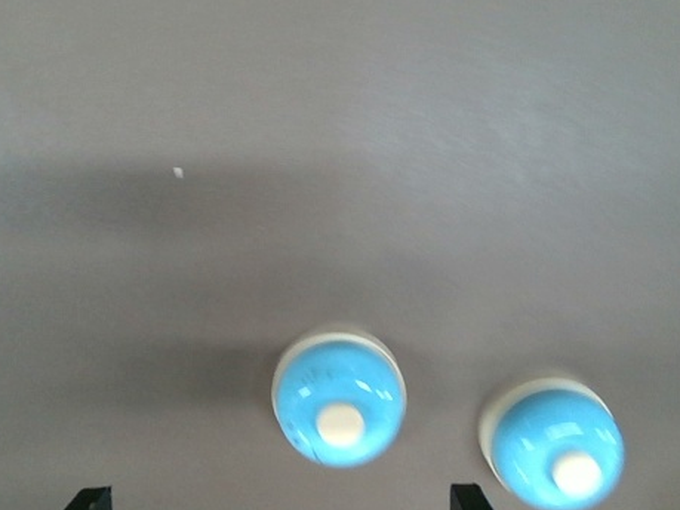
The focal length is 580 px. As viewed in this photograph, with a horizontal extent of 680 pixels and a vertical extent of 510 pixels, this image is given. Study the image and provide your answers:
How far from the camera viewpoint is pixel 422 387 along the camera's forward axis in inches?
11.19

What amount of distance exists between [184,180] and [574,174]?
18.0 centimetres

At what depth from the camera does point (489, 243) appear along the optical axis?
274 millimetres

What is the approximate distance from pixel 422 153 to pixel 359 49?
0.177ft

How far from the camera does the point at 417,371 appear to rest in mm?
283

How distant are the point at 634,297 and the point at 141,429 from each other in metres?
0.25

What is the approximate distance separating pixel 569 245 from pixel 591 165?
38 millimetres

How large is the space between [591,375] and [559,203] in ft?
0.29

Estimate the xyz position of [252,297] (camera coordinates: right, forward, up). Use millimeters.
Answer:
(-43, 276, -21)

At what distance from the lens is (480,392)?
285 millimetres

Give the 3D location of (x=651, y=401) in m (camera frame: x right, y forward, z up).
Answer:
(0.155, 0.286, -0.073)

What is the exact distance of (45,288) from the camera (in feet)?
0.90

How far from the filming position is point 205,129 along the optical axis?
0.869 ft

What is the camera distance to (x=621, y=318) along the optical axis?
28.0cm

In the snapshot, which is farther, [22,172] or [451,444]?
[451,444]

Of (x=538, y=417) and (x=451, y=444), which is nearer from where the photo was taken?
(x=538, y=417)

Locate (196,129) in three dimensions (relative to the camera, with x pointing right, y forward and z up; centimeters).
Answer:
(-6.6, 26.5, 5.7)

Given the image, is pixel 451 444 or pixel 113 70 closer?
pixel 113 70

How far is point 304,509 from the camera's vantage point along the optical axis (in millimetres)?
293

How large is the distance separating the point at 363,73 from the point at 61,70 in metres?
0.14

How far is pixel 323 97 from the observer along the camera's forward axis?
263mm
